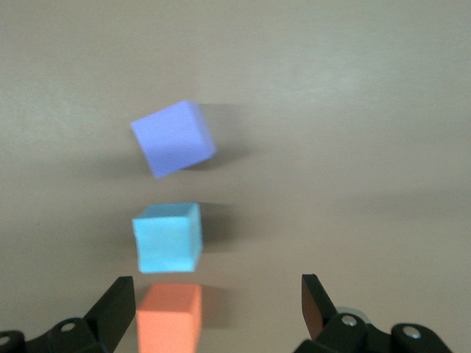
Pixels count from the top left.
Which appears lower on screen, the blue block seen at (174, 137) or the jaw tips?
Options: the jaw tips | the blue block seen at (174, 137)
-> the jaw tips
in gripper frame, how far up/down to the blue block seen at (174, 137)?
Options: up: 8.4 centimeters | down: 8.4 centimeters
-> up: 8.4 centimeters
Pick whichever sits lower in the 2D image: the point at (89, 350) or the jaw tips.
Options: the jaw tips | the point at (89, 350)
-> the point at (89, 350)
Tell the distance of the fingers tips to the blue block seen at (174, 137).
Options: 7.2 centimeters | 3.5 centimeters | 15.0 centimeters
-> 15.0 centimeters
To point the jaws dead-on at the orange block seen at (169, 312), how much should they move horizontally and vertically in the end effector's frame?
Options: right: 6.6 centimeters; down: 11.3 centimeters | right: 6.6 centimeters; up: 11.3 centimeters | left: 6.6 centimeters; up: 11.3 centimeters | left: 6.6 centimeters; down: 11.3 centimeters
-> left: 6.6 centimeters; down: 11.3 centimeters
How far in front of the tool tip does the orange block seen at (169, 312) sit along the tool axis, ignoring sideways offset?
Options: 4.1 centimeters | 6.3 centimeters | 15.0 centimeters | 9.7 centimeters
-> 15.0 centimeters
